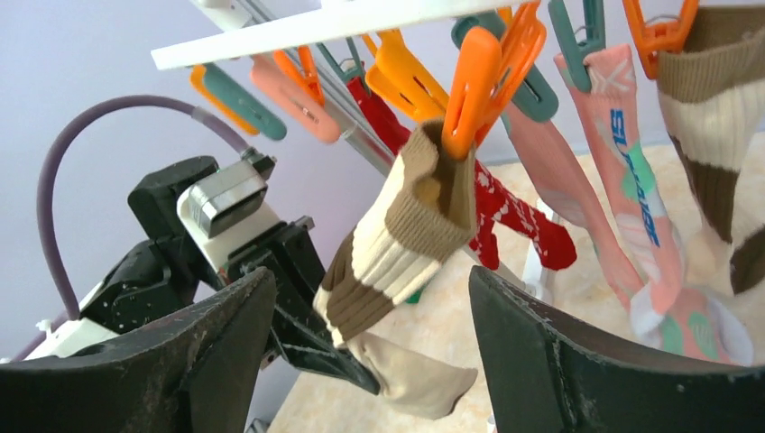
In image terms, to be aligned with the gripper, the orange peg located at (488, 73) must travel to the left.
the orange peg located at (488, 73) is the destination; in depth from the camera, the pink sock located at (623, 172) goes closer
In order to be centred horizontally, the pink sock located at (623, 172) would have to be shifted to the left.
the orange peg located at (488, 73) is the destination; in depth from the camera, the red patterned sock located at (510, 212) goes closer
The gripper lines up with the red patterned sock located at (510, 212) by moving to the right.
